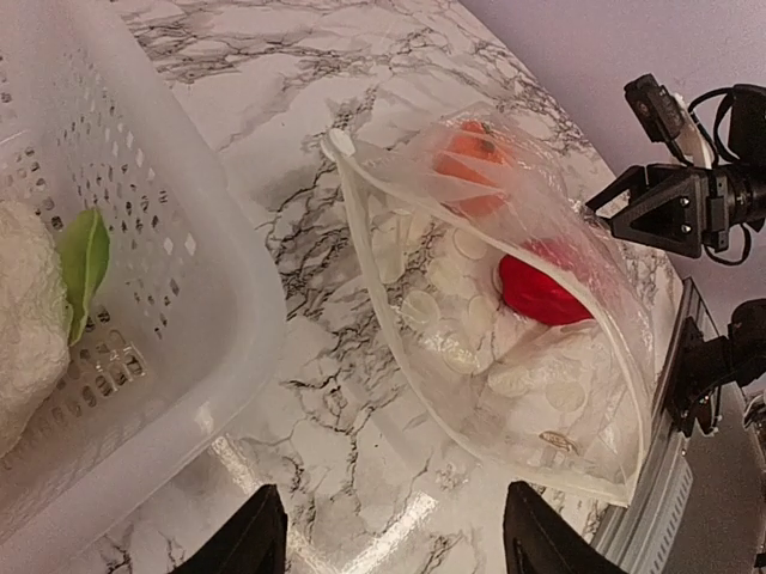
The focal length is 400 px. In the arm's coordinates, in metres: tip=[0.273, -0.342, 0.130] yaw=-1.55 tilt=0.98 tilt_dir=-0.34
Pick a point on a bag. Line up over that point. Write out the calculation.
Bag: pixel (517, 419)
Going straight down, the gripper lands at: (288, 491)
Gap right in the picture ≈ 0.148 m
Gap up in the picture ≈ 0.044 m
Picture right, in the arm's axes = (cos(yaw), sin(yaw)) = (cos(-1.55), sin(-1.55)) = (0.021, -1.000)
Picture up, in the arm's axes = (-sin(yaw), cos(yaw)) = (1.000, 0.021)
Move = gap right * picture right + gap up * picture up = 0.148 * (0.021, -1.000) + 0.044 * (1.000, 0.021) = (0.047, -0.147) m
Goal = tip + move = (0.273, -0.342) + (0.047, -0.147) = (0.320, -0.489) m
Length of the move = sqrt(0.047^2 + (-0.147)^2) = 0.154 m
Already lined up (within 0.02 m)? 0.154 >= 0.02, so no
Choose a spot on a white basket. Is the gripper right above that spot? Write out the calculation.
White basket: pixel (180, 349)
Going straight down, the gripper lands at: (288, 491)
Gap right in the picture ≈ -0.061 m
Gap up in the picture ≈ 0.057 m
Picture right, in the arm's axes = (cos(yaw), sin(yaw)) = (cos(-1.55), sin(-1.55)) = (0.021, -1.000)
Picture up, in the arm's axes = (-sin(yaw), cos(yaw)) = (1.000, 0.021)
Move = gap right * picture right + gap up * picture up = -0.061 * (0.021, -1.000) + 0.057 * (1.000, 0.021) = (0.056, 0.062) m
Goal = tip + move = (0.273, -0.342) + (0.056, 0.062) = (0.329, -0.280) m
Length of the move = sqrt(0.056^2 + 0.062^2) = 0.084 m
Lined up (within 0.02 m)? 0.084 >= 0.02, so no
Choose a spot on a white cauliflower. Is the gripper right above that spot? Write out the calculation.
White cauliflower: pixel (43, 319)
Going straight down, the gripper lands at: (288, 491)
Gap right in the picture ≈ -0.118 m
Gap up in the picture ≈ 0.050 m
Picture right, in the arm's axes = (cos(yaw), sin(yaw)) = (cos(-1.55), sin(-1.55)) = (0.021, -1.000)
Picture up, in the arm's axes = (-sin(yaw), cos(yaw)) = (1.000, 0.021)
Move = gap right * picture right + gap up * picture up = -0.118 * (0.021, -1.000) + 0.050 * (1.000, 0.021) = (0.048, 0.119) m
Goal = tip + move = (0.273, -0.342) + (0.048, 0.119) = (0.321, -0.223) m
Length of the move = sqrt(0.048^2 + 0.119^2) = 0.128 m
Lined up (within 0.02 m)? 0.128 >= 0.02, so no
